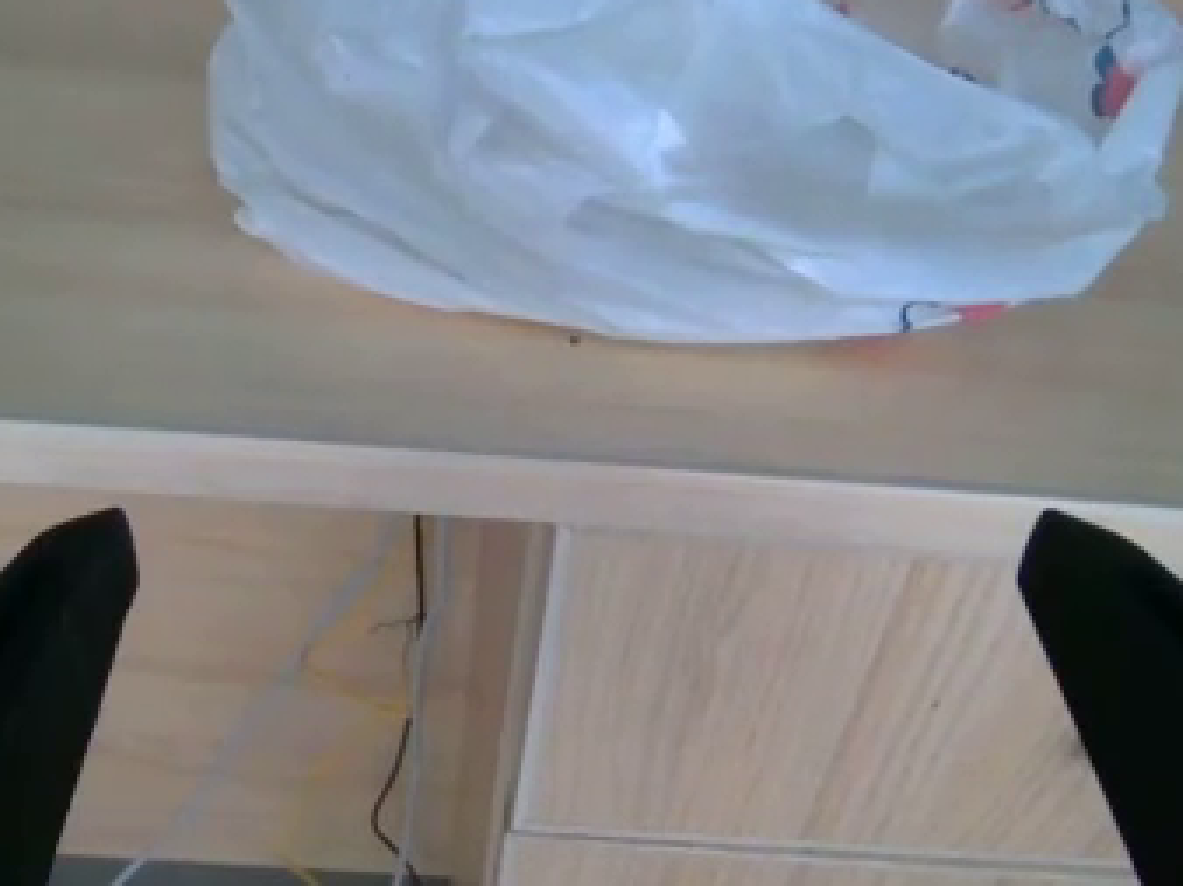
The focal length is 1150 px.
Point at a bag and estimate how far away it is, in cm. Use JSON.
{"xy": [680, 117], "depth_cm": 22.7}
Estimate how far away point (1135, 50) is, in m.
0.319
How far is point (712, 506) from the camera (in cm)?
27.4
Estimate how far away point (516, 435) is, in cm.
27.5
